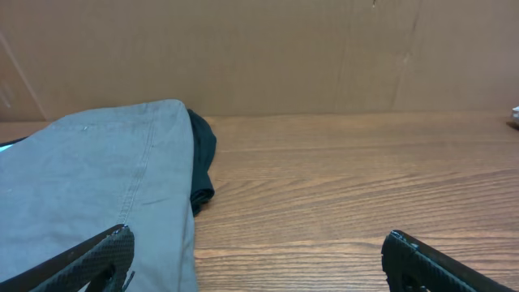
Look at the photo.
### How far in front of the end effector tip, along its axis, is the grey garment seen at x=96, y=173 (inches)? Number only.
9

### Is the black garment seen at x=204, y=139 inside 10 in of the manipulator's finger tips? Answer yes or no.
no

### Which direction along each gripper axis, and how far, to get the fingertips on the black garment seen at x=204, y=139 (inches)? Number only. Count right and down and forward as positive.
-4, 5, 14

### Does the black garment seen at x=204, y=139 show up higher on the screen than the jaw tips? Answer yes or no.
yes

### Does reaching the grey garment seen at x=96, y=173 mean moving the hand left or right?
left

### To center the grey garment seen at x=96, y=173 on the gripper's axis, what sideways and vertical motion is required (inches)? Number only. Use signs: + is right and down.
-9, 5

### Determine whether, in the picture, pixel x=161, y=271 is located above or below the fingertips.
below

